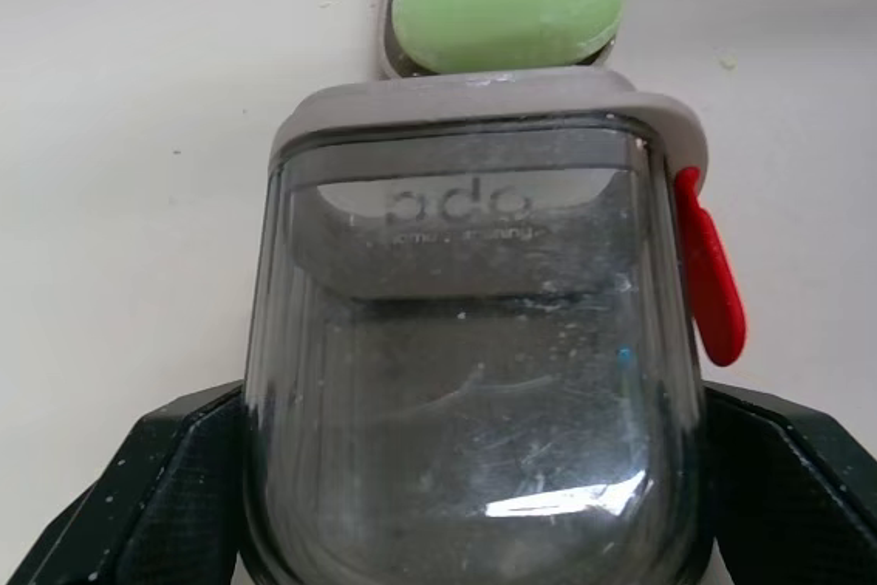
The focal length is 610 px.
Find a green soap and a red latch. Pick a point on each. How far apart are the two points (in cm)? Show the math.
Green soap: pixel (449, 34), depth: about 12.7 cm
Red latch: pixel (716, 305), depth: about 9.5 cm
Gap in the image plane: about 7.3 cm
Depth gap = 12.7 - 9.5 = 3.2 cm
Total distance = sqrt(gap in the image plane^2 + depth gap^2) = sqrt(7.3^2 + 3.2^2) = 8.0 cm
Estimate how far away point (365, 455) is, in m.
0.078
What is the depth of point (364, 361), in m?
0.083
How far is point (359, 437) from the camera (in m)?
0.079
